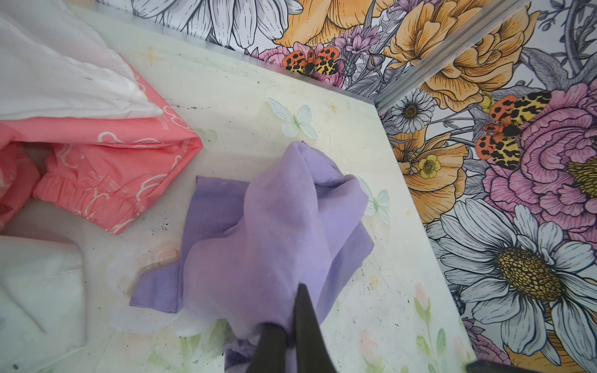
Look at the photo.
What distance is the point at (516, 19) from the camera at? (in cm) Use a full sentence. -> The distance from the camera to the point at (516, 19) is 45.7 centimetres.
Give the depth of the point at (221, 180) relative to the camera. (in cm) Use a full sentence. -> In camera coordinates, the point at (221, 180) has a depth of 28.8 centimetres.
I'm checking: the point at (321, 139) further than 90 centimetres from the camera? -> no
How much extra distance from the camera does the point at (87, 20) have compared with the point at (120, 351)? (in cm) Use a full sentence. -> Behind the point at (120, 351), at a greater camera distance, sits the point at (87, 20), by 9.2 centimetres.
Estimate how far from the lens the point at (352, 325) is. (in cm) Use a full sentence. -> The camera sees the point at (352, 325) at a depth of 31.7 centimetres.
Give the depth of the point at (101, 79) relative to the camera. (in cm) Use a full sentence. -> The distance from the camera to the point at (101, 79) comes out to 19.1 centimetres.
Calculate the distance from the point at (352, 325) to the point at (87, 20). (in cm) Use a full sentence. -> In the real scene, the point at (352, 325) and the point at (87, 20) are separated by 54.3 centimetres, point to point.
how far the point at (516, 19) from the point at (321, 139)
(in cm) Use a full sentence. -> The point at (321, 139) lies at a distance from the point at (516, 19) of about 49.7 centimetres.
